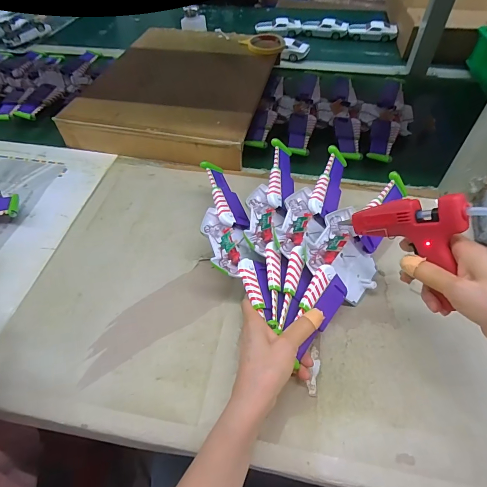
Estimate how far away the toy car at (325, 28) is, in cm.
94.7
